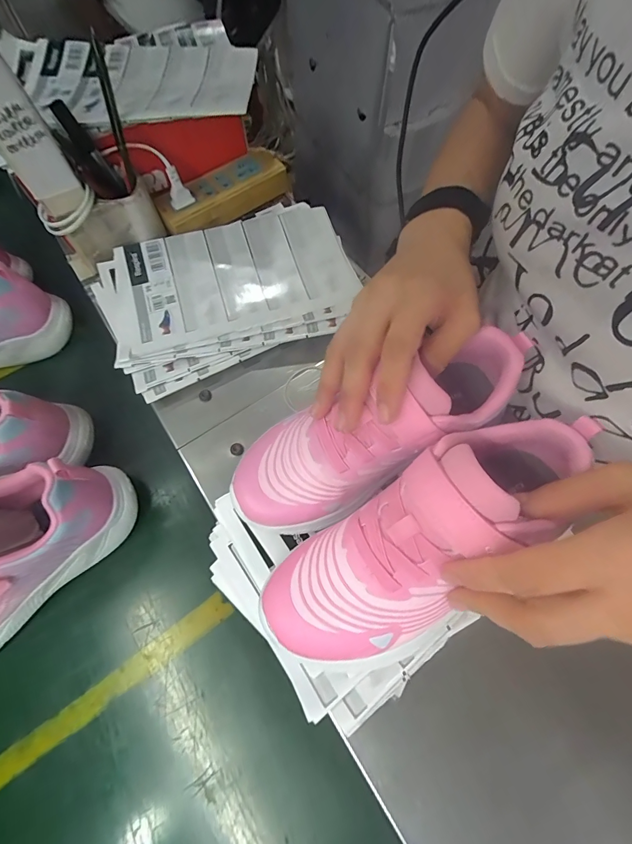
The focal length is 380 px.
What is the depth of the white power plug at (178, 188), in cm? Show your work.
Edge pixels: (165, 164), (192, 205)
Actual size ≈ 5.3 cm
Apparent size = sqrt((192 - 165)^2 + (205 - 164)^2) = 49 px
Depth = focal length * actual size / apparent size = 380 * 5.3 / 49 = 41.1 cm
